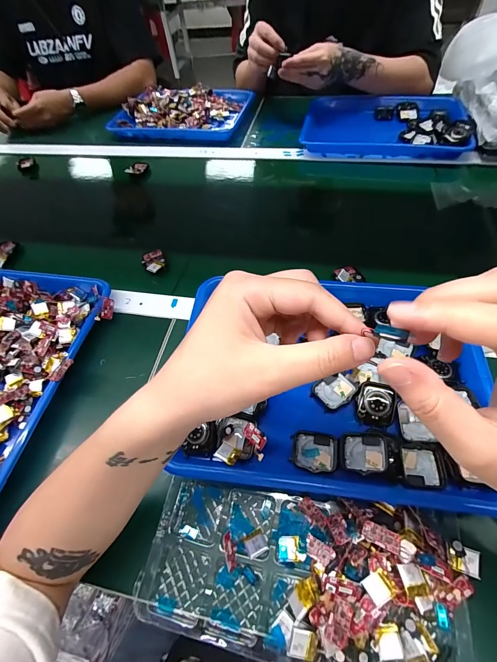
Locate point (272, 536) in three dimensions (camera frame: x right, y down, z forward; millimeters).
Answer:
(22, 188, 288)

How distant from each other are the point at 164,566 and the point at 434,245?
1975 mm

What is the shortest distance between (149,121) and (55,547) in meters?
0.87

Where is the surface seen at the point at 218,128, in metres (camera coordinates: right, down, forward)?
(-0.074, -0.499, 0.775)

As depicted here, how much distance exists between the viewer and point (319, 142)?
66.3cm

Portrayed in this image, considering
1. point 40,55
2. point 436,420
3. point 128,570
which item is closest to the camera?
point 436,420

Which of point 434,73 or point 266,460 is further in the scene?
point 434,73

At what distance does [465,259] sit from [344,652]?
203.6 centimetres

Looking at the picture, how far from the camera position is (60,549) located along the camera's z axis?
0.21 metres

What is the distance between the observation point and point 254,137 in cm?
73.7

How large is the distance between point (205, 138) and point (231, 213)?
0.20 metres

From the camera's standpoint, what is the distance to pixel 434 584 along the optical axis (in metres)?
0.25

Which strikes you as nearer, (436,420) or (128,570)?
(436,420)

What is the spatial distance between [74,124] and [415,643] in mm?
1162

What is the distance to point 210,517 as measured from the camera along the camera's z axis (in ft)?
0.99

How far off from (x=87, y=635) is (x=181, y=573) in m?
0.62

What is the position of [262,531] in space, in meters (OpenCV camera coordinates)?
(0.013, 0.184, 0.290)

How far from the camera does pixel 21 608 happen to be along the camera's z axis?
0.665ft

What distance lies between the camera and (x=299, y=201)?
991 mm

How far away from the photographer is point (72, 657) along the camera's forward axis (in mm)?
627

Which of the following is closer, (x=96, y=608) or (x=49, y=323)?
(x=49, y=323)

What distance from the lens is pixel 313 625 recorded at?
240mm

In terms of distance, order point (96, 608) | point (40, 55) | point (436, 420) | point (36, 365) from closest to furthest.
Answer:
point (436, 420) < point (36, 365) < point (96, 608) < point (40, 55)
